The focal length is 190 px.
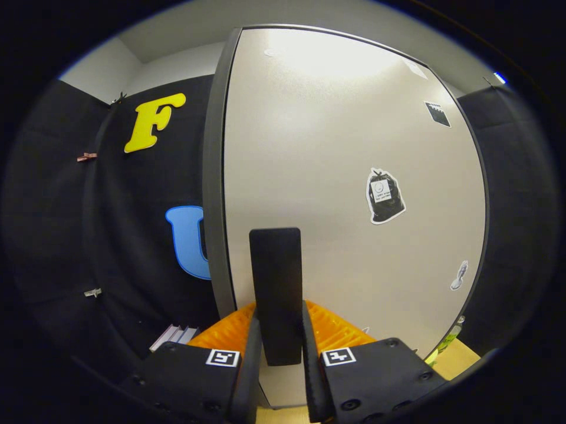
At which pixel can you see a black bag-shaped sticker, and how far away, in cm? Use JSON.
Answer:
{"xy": [386, 196], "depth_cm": 15.0}

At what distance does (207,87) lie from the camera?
1.952 feet

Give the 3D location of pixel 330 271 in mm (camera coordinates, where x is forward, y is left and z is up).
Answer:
(146, -38, -55)

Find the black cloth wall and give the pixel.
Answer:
[77,235]

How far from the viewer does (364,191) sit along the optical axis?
0.487 ft

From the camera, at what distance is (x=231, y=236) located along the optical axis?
0.463ft

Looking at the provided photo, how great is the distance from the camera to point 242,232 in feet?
0.465

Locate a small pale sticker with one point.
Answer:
[459, 275]

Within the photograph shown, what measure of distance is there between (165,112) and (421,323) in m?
1.004

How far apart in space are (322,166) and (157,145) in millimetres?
709

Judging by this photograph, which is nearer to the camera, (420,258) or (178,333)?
(420,258)

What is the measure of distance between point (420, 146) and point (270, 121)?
15.4cm

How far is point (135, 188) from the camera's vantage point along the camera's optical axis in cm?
56.7

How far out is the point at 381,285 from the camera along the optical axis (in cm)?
15.0

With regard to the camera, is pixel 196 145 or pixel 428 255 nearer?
pixel 428 255

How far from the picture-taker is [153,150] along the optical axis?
0.576 meters

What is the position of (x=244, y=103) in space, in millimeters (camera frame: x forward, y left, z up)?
(142, 33, 109)

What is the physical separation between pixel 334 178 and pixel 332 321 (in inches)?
4.61

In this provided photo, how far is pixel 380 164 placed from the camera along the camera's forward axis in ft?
0.491

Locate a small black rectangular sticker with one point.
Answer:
[437, 114]

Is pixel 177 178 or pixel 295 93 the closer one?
pixel 295 93
